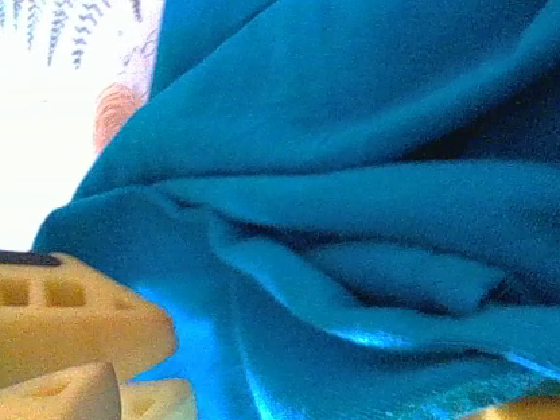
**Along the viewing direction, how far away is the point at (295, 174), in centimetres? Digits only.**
12.5

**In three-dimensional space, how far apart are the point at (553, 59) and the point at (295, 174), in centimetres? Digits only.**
5.9

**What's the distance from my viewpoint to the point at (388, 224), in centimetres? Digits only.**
10.1

